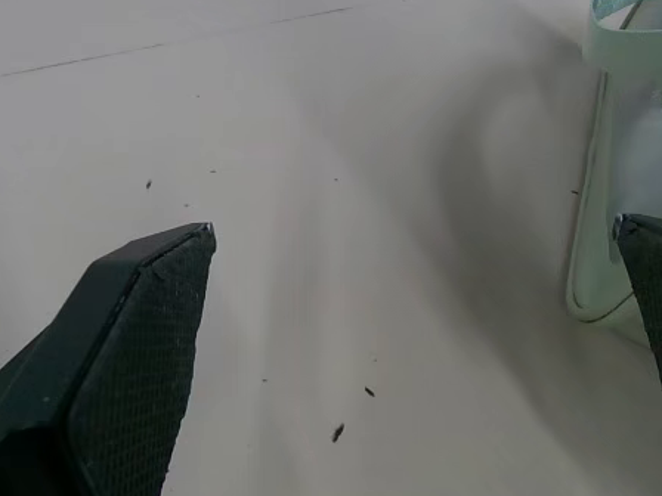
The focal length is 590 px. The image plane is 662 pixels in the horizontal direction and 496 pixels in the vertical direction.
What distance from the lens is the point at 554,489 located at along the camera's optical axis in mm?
170

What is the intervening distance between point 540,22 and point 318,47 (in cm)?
17.0

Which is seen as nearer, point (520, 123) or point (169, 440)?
point (169, 440)

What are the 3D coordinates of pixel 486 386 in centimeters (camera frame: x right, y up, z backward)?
(5.1, -4.5, -18.9)

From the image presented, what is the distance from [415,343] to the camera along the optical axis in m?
0.195

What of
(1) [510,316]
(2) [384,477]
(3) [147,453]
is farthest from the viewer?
(1) [510,316]

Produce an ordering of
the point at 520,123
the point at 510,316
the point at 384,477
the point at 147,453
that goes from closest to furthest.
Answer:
the point at 147,453, the point at 384,477, the point at 510,316, the point at 520,123

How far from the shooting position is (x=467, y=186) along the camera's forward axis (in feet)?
0.817

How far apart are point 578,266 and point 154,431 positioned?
0.607ft

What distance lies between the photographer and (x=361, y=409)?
17.7 cm

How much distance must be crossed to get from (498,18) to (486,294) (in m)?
0.228

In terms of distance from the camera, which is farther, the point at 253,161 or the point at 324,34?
the point at 324,34

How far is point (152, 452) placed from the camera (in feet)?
0.250

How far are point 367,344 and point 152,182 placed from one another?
0.324 feet

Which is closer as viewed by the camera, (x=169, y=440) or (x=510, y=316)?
(x=169, y=440)

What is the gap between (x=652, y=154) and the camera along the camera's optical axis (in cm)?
20.0

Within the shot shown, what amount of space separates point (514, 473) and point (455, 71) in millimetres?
212

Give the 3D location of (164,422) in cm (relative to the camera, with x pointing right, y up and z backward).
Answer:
(-2.2, -2.3, -8.0)

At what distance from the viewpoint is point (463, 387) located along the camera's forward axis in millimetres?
187

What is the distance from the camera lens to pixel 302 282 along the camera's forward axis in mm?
202

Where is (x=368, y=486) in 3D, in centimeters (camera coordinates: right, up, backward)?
(1.1, -6.5, -16.2)

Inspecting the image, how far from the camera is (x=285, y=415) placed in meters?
0.171

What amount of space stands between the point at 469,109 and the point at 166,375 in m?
0.242
